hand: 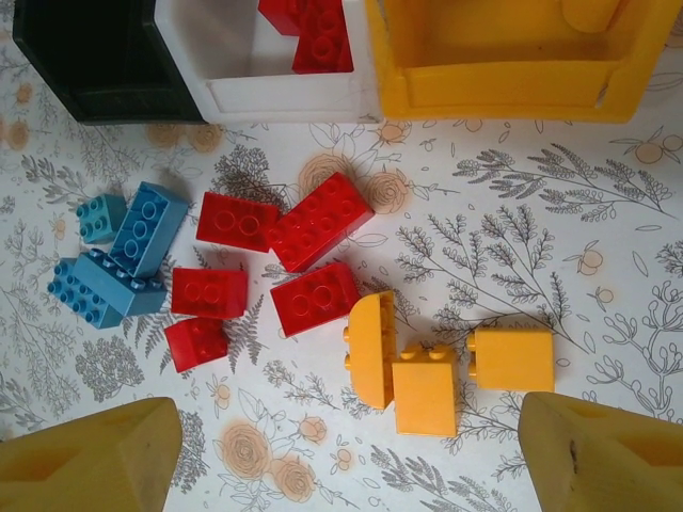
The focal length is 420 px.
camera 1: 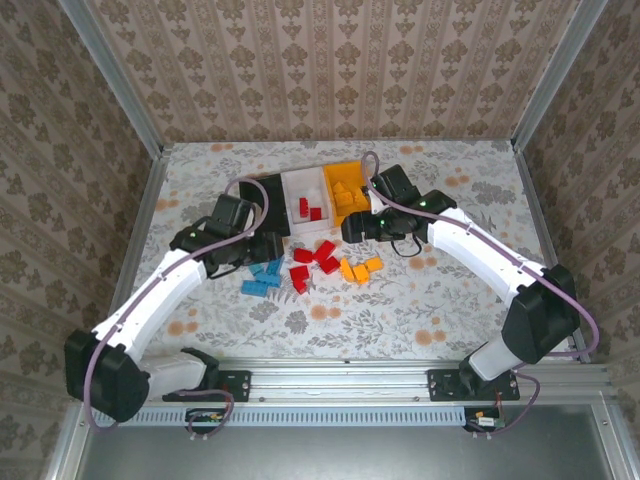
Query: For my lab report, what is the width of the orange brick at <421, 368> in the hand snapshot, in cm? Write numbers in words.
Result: three centimetres
